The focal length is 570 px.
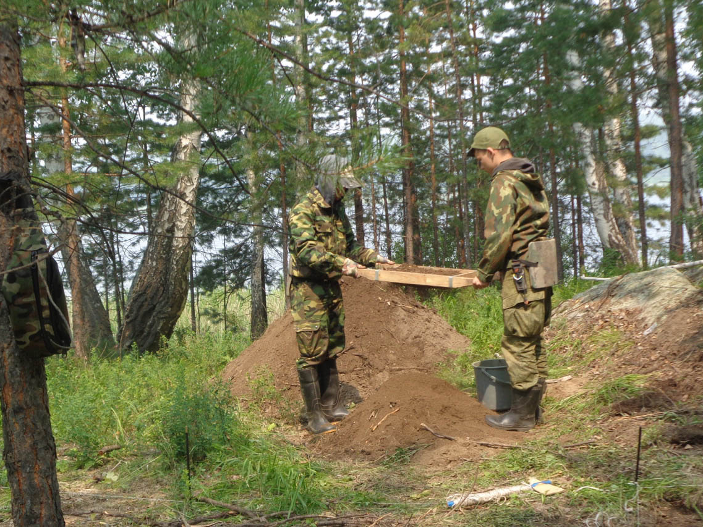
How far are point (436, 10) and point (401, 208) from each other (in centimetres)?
921

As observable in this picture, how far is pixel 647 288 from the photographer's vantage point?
6322mm

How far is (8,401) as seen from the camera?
2576 millimetres

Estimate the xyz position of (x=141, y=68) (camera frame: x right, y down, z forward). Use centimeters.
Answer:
(-121, -113, 330)

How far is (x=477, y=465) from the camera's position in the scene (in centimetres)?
398

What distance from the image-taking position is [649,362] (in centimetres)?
533

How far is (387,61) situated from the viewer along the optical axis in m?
13.4

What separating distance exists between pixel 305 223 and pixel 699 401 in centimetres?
346

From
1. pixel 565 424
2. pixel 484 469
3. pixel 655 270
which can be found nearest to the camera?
pixel 484 469

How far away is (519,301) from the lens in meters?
4.58

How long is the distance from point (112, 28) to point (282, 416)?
410cm

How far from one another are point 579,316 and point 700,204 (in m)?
5.29

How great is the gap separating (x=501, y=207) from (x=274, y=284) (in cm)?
1690

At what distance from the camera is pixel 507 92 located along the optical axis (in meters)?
12.2

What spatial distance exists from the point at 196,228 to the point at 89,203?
11.9 m

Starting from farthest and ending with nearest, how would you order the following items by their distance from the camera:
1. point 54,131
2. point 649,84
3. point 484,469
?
point 54,131 > point 649,84 > point 484,469

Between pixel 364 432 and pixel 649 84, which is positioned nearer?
pixel 364 432

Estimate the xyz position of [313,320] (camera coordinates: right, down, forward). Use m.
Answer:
(-0.34, 0.51, 5.11)

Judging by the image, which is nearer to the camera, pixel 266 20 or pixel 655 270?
pixel 266 20

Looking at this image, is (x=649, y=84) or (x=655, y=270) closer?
(x=655, y=270)

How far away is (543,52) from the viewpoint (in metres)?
10.5

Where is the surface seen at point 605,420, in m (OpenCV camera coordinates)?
(2.05, 1.27, 4.62)

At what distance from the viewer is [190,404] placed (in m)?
4.51
